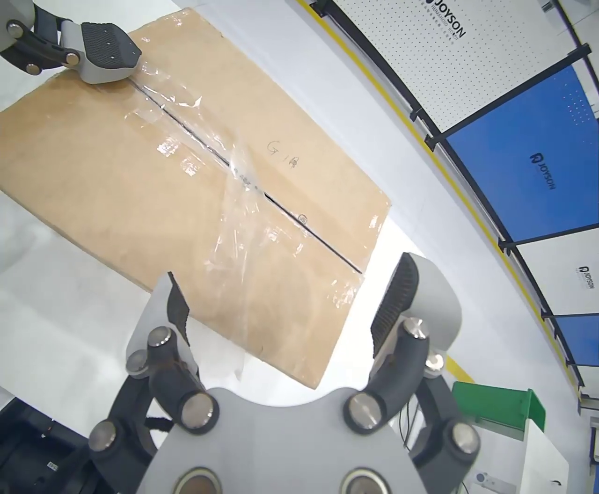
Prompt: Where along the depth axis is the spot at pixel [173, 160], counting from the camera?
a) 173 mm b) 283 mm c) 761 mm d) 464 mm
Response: a

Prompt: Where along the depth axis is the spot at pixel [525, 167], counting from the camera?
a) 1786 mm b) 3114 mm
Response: a

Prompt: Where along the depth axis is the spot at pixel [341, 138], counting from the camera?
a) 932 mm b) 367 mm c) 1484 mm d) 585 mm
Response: c

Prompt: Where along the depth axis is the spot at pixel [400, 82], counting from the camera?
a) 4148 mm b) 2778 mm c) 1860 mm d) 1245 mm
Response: c

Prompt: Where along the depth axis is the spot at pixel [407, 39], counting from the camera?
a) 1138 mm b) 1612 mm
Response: b

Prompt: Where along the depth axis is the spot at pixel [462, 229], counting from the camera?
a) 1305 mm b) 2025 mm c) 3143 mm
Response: b

